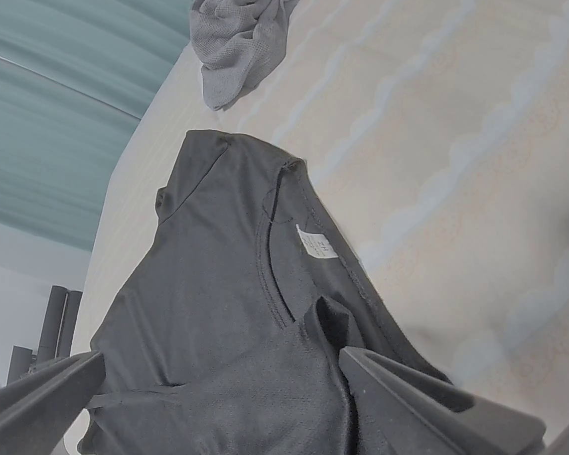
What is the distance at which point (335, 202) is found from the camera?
186mm

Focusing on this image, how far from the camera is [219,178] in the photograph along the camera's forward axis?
0.29 meters

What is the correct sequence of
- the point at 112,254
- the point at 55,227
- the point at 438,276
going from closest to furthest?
the point at 438,276
the point at 112,254
the point at 55,227

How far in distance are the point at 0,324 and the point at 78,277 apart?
89.6 centimetres

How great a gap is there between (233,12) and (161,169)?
1.160ft

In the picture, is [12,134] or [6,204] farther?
[6,204]

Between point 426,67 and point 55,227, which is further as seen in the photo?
point 55,227

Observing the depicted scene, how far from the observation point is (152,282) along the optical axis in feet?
1.09

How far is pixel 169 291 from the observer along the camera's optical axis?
0.29m

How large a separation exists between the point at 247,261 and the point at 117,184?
3.542 feet

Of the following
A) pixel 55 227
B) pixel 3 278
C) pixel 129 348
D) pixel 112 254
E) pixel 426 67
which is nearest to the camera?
pixel 426 67

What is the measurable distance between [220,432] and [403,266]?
0.542 feet

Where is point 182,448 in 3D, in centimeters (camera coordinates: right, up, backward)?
(-8.1, -20.7, -17.9)

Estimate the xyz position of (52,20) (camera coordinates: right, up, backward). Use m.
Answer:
(-1.154, 1.158, -0.762)

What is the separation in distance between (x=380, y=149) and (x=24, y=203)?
2640 mm

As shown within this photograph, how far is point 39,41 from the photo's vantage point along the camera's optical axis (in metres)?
0.80

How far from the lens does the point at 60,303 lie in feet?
5.39

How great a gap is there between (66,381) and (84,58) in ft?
5.72

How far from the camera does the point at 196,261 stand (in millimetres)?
272

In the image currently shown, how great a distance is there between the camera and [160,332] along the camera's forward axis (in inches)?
10.95

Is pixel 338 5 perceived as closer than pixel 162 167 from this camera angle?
Yes

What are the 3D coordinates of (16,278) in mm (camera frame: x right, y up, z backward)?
(-2314, -470, -1451)

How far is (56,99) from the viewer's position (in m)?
1.08
